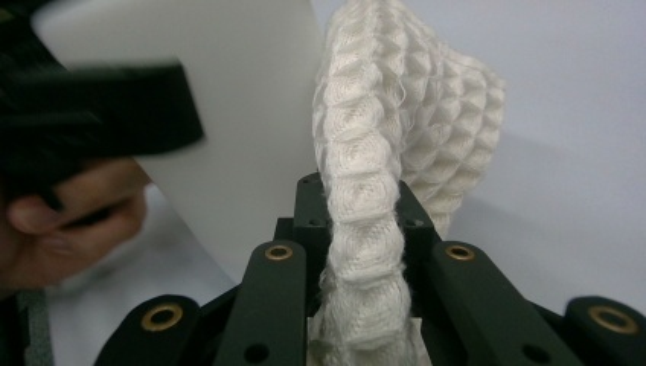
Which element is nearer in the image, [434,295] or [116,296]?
[434,295]

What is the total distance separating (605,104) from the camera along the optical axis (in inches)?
7.41

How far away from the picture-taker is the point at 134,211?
0.554 ft

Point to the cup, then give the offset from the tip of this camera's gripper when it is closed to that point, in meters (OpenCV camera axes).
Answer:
(244, 98), offset (-0.039, -0.041, 0.016)

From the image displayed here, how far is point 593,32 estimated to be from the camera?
0.234 meters

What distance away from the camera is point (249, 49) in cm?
12.0

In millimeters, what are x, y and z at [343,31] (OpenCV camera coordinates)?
(6, -43, 93)

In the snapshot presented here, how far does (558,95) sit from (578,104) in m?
0.013

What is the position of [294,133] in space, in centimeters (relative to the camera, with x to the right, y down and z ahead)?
(-1.1, -2.1, 13.6)

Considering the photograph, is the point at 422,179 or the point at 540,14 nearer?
the point at 422,179

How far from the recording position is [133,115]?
11.7cm

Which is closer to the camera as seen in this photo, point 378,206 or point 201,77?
point 378,206

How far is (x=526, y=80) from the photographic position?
0.222 metres

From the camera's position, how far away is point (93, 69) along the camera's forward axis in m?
0.110

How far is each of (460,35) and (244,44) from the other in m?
0.238

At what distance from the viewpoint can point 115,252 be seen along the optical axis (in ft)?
0.752

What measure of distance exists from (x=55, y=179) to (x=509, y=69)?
27.7cm

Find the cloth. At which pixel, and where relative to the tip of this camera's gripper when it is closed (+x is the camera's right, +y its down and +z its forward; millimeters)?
[374, 189], offset (3, -7, -37)

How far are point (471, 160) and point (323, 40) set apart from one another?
3.17 inches
